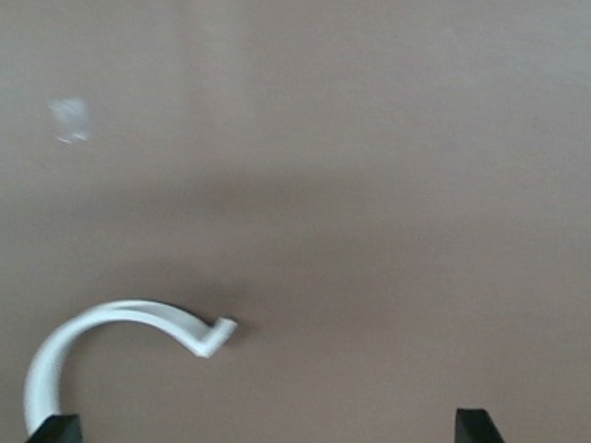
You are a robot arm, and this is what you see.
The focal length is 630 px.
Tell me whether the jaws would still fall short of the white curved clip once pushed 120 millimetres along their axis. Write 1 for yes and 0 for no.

1

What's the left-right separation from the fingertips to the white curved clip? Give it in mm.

Left by 69 millimetres

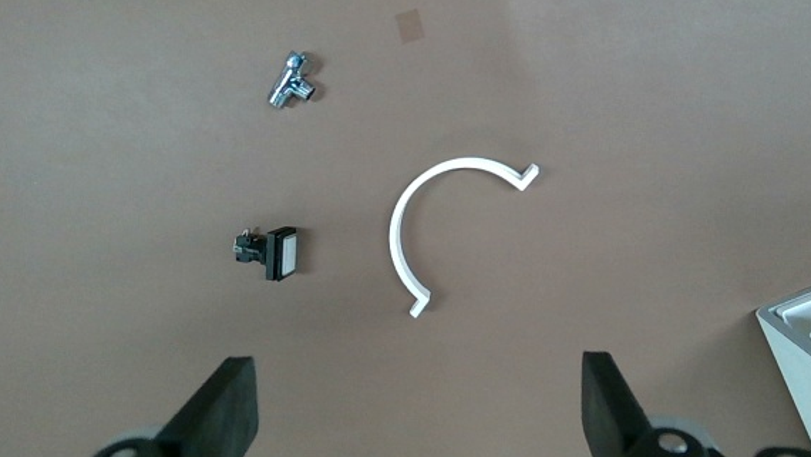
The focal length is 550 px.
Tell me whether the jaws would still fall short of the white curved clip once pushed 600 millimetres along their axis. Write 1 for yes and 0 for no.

0

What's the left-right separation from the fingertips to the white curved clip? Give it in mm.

Right by 73 millimetres

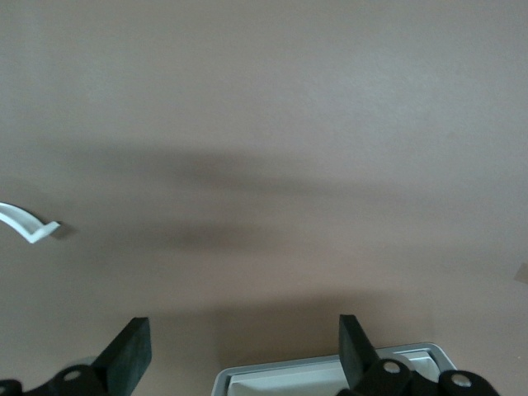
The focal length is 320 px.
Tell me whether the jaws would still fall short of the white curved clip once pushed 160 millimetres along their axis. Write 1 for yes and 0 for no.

1

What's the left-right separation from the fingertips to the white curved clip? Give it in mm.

Left by 272 millimetres

